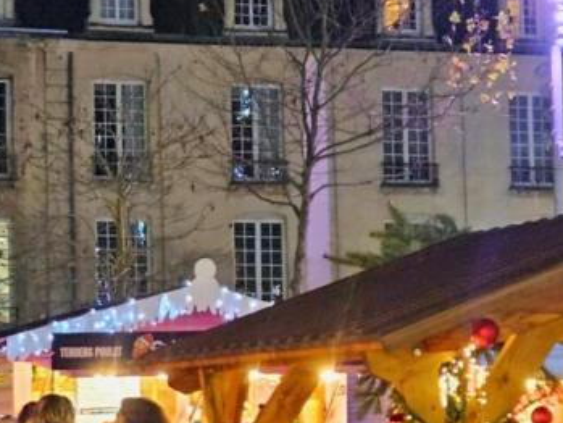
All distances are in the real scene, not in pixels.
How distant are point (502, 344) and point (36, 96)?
2015 cm

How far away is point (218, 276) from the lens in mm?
28139

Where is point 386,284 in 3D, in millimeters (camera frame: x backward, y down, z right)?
(-8272, 387, 554)

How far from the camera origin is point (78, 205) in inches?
1088

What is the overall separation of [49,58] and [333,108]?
510 centimetres

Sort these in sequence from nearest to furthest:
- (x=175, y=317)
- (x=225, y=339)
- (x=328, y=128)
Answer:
(x=225, y=339) < (x=175, y=317) < (x=328, y=128)

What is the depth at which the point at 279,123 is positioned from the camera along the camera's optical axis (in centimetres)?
2825

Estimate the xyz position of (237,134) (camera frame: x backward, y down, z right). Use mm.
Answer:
(-28579, -1394, -792)

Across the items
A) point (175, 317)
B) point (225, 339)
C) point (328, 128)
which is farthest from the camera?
point (328, 128)

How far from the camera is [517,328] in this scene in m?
7.60

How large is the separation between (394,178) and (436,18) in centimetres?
316

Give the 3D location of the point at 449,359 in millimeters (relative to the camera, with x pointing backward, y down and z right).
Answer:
(-7600, 717, 815)

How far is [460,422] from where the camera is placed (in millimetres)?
7112

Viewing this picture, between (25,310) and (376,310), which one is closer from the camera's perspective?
(376,310)

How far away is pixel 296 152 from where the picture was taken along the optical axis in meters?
28.4

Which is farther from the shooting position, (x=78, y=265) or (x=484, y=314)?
(x=78, y=265)

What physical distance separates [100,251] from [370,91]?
5722 millimetres

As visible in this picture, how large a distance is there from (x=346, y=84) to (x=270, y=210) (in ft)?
10.3

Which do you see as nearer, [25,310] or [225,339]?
[225,339]

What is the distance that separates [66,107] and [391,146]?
20.0ft

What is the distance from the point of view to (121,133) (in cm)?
2786

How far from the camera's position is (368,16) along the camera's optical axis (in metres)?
27.5

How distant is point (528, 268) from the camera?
700cm
